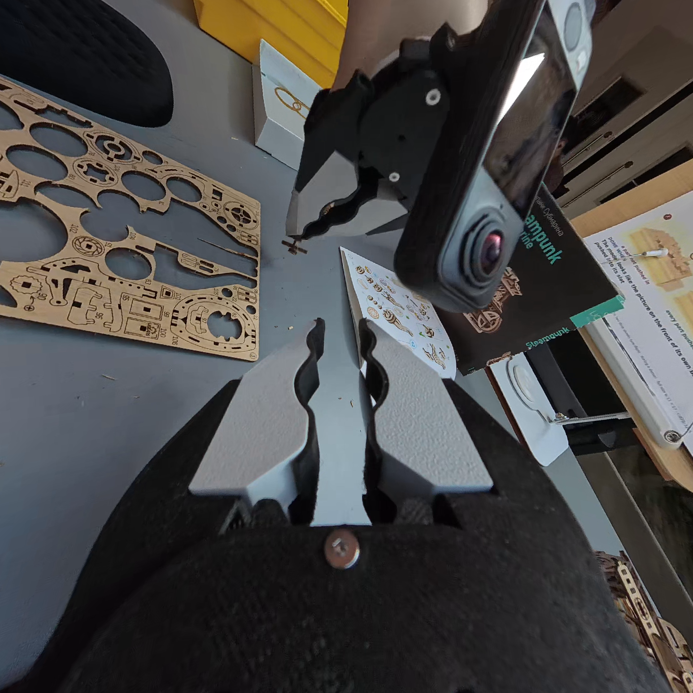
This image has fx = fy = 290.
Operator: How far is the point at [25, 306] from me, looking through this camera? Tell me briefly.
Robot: The point at [25, 306] sits about 5.2 in away.
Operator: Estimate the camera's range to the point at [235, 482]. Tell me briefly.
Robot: Roughly 2.6 in from the viewpoint.
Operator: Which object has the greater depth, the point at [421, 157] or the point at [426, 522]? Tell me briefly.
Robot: The more distant is the point at [421, 157].
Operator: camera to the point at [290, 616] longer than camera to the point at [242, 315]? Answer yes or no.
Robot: no
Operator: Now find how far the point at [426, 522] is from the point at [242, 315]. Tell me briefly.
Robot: 7.4 in or so.
